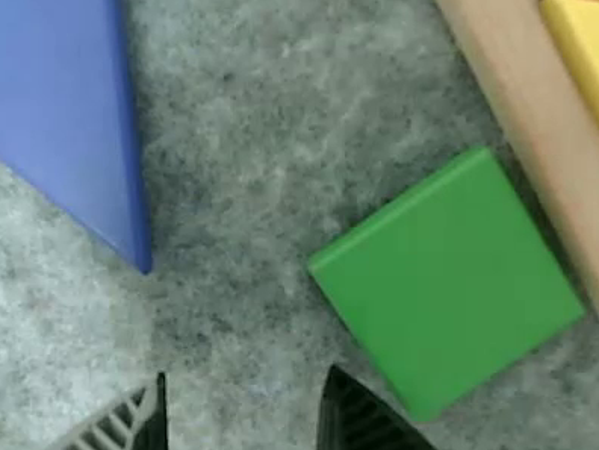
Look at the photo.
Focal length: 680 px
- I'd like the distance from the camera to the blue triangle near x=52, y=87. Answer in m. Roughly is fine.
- Somewhere near 0.11 m.
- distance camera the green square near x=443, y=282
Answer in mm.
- I'd estimate 119 mm.
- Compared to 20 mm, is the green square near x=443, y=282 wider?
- Yes
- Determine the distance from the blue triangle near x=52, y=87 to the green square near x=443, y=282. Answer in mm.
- It comes to 73 mm.
